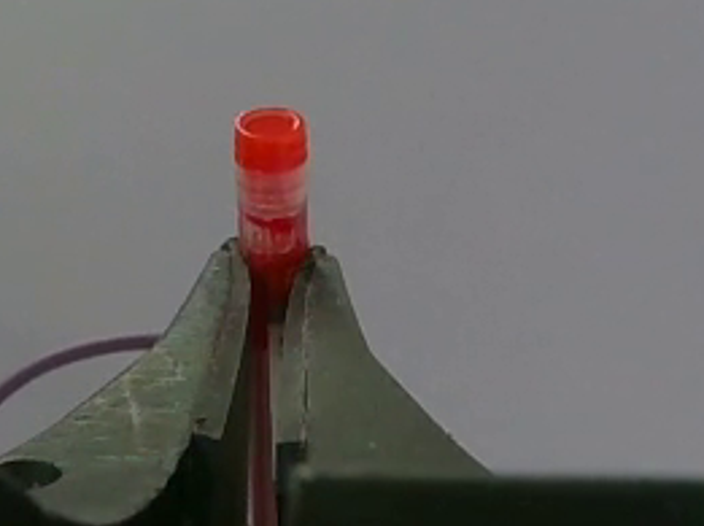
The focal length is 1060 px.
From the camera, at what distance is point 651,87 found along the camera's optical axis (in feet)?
2.717

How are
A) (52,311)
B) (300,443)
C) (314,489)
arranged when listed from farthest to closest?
(52,311) → (300,443) → (314,489)

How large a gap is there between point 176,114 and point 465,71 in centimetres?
22.3

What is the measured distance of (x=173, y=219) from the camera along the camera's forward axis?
2.510ft

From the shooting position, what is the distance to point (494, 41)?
0.817 m

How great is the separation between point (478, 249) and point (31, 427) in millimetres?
341

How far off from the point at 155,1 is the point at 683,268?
17.64 inches

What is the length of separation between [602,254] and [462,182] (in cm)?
11.8

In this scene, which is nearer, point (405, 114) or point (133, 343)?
point (133, 343)

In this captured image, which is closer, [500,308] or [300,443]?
[300,443]

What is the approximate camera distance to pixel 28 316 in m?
0.743

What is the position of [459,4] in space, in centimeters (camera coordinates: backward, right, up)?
(-81.8, 8.5, 20.3)

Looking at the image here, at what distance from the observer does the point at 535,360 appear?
0.785 m

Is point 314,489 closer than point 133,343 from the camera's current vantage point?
Yes

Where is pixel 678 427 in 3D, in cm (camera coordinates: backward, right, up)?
(-79.2, 23.7, -11.8)

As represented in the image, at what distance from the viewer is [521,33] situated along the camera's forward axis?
82.1 cm

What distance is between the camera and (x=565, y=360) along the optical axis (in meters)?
0.789

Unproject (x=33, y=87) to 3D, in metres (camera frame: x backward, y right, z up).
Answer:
(-0.765, -0.235, 0.129)

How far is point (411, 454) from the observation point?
0.270ft

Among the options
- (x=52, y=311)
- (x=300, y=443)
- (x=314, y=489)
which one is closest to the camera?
(x=314, y=489)

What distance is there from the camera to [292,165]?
134 mm

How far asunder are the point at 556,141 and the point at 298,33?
21.5 centimetres

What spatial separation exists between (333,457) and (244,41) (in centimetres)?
73.7
